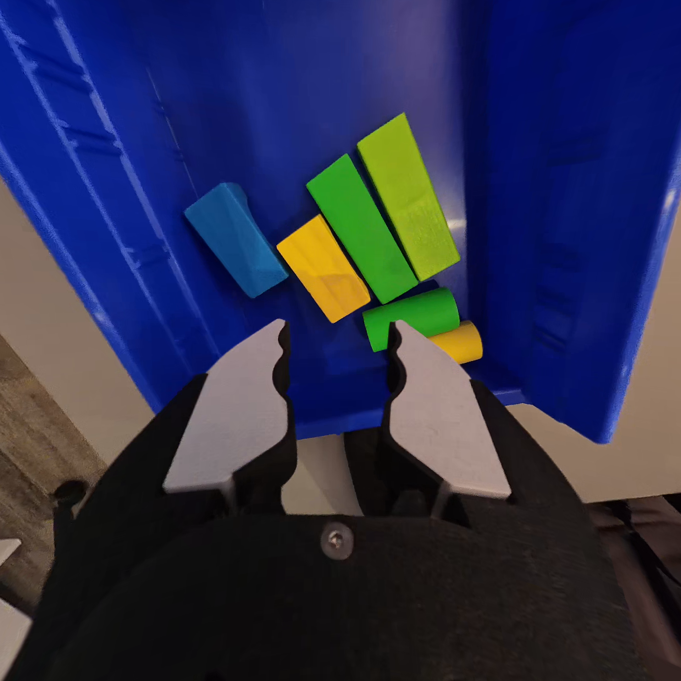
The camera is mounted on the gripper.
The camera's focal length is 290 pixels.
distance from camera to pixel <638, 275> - 10.9 cm
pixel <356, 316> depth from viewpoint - 22.2 cm
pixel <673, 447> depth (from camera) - 28.6 cm
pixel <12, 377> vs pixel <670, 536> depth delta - 74.8 cm
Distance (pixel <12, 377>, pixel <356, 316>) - 157.6 cm
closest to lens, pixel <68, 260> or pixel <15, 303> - Pixel <68, 260>
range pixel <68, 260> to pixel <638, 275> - 21.2 cm
